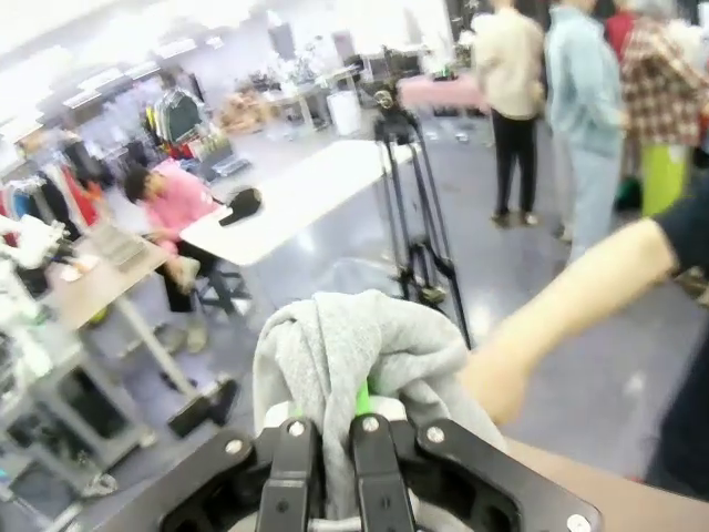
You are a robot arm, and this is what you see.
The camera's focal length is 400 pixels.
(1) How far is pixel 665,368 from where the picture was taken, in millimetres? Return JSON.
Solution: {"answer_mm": 1508}
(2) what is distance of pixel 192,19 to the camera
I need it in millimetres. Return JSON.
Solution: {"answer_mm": 5406}
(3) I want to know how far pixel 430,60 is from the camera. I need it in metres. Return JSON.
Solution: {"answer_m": 4.569}
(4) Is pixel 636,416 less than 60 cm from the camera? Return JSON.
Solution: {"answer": false}
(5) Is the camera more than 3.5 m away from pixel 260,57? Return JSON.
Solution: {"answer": true}
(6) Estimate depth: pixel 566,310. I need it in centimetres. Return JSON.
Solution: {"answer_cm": 41.7}
